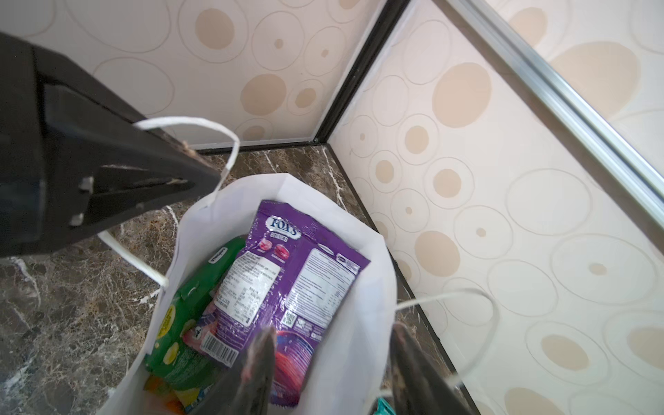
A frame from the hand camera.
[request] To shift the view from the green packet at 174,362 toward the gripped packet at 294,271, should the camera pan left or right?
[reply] Right.
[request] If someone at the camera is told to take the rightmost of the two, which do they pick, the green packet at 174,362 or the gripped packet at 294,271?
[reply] The gripped packet.
